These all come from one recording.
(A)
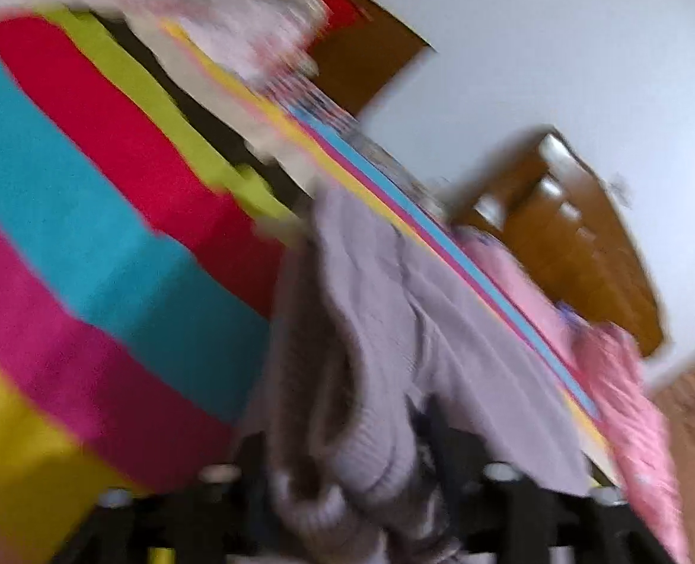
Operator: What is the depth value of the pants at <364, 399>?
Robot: 0.09 meters
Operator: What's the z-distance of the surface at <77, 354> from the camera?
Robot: 0.11 meters
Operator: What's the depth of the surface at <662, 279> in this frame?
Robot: 1.67 meters
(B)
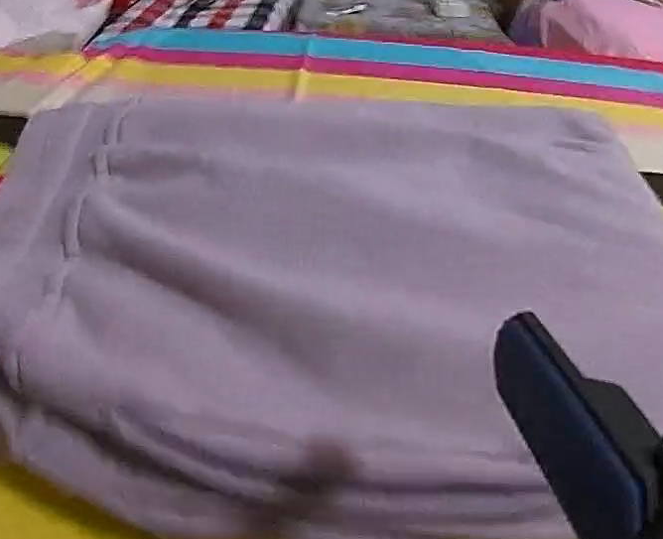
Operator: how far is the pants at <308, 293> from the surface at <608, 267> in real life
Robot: 0.12 meters
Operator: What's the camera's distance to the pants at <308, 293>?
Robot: 0.21 meters
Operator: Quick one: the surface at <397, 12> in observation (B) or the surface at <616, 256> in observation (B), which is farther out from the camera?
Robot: the surface at <397, 12> in observation (B)
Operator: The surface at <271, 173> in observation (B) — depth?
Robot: 0.25 meters
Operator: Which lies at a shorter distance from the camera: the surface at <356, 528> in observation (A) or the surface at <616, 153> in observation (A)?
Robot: the surface at <356, 528> in observation (A)
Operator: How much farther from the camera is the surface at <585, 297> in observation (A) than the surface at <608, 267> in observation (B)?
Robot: 1.40 meters
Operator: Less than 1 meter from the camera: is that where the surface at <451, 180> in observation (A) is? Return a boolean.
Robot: false
